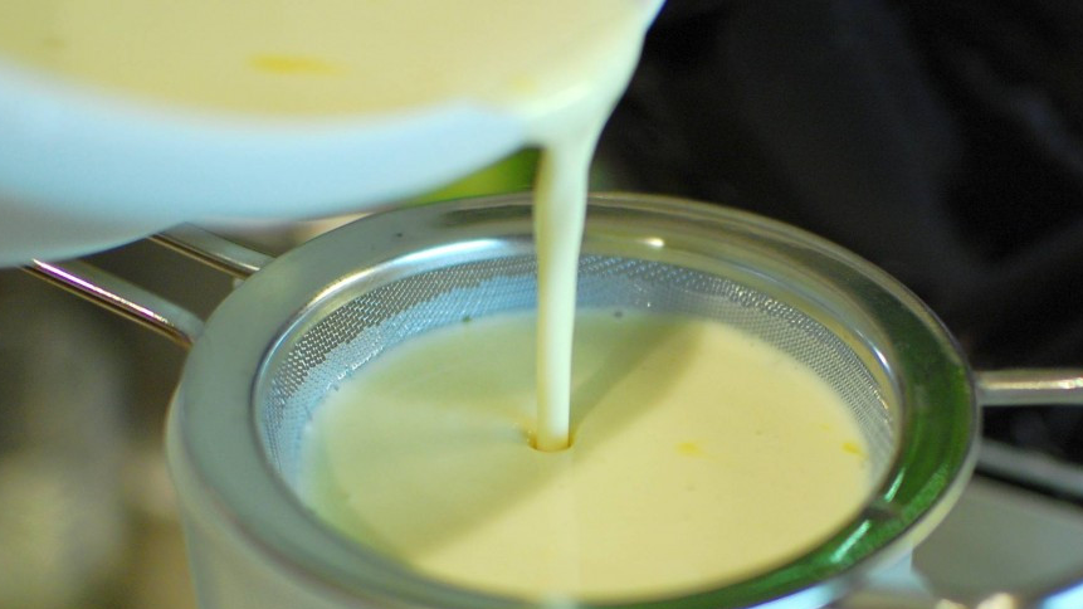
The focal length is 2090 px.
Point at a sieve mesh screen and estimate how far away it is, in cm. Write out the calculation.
Location: (513, 288)
Edge pixels: (277, 345), (874, 361)
Size in pixels = √((874 - 277)² + (361 - 345)²) = 597 px
Real size ≈ 10.6 cm
Depth = focal length × real size / size in pixels = 2090 × 10.6 / 597 = 37.1 cm
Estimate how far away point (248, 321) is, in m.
0.339
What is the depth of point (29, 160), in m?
0.273
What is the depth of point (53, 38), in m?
0.305
